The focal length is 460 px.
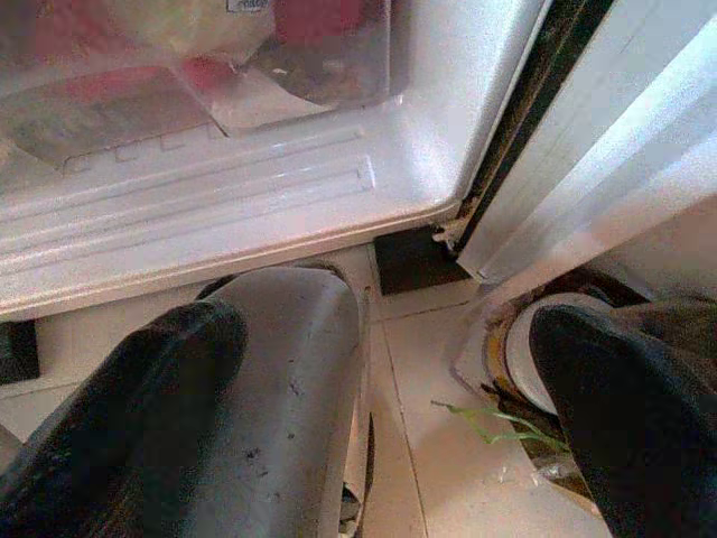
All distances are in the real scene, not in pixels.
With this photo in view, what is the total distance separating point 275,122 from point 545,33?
24.9cm

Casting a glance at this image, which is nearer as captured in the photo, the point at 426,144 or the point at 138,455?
the point at 138,455

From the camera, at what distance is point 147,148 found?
408mm

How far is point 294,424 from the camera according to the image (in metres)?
0.098

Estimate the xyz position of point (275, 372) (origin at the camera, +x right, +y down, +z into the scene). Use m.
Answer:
(-0.020, 0.026, 0.107)

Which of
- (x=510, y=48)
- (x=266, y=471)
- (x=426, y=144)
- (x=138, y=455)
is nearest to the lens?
(x=138, y=455)

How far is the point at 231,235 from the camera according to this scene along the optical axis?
0.444 metres

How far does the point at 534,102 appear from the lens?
9.42 inches

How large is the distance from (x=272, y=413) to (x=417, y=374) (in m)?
0.402

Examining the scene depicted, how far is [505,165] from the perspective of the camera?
300 millimetres

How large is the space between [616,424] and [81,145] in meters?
0.464

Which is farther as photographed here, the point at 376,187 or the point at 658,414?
the point at 376,187

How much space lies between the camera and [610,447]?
77mm

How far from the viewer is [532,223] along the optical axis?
0.942 feet

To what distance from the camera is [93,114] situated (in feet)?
1.310

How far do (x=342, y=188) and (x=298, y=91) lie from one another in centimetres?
9.5

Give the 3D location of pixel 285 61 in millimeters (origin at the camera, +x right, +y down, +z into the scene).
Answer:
(-62, -170, 379)

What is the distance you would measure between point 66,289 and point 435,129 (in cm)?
40.4

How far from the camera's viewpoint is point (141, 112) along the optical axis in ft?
1.305

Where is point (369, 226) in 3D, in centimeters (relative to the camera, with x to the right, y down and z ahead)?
(1.0, -3.6, 44.1)

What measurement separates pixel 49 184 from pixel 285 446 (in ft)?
1.443

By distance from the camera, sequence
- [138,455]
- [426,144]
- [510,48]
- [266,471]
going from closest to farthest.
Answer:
[138,455] → [266,471] → [510,48] → [426,144]

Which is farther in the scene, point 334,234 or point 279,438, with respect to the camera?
point 334,234
